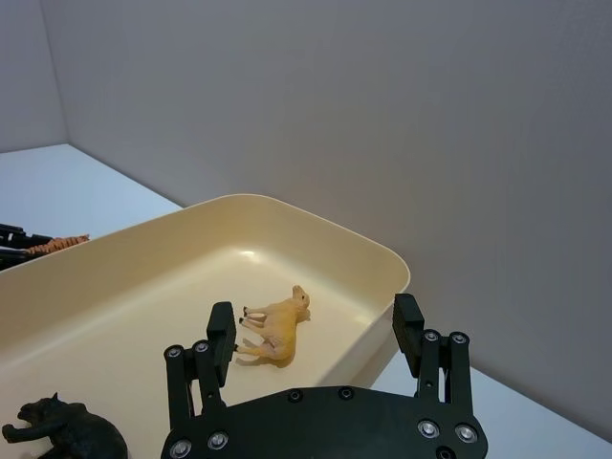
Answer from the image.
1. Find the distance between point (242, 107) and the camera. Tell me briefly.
I'd say 0.45 meters.
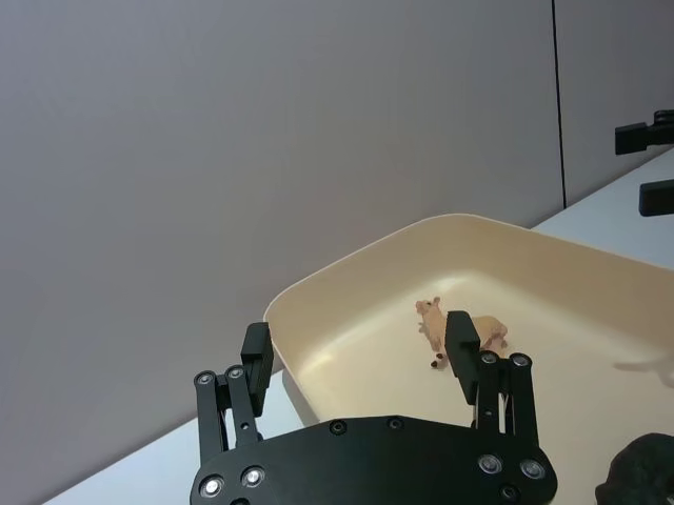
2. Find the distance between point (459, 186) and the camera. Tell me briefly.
I'd say 0.47 meters.
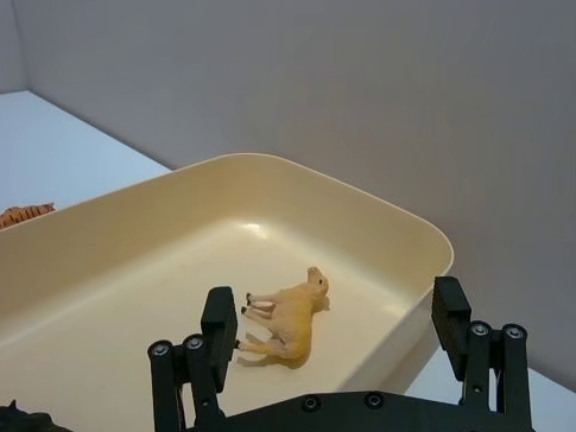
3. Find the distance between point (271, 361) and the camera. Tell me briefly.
I'd say 0.35 meters.
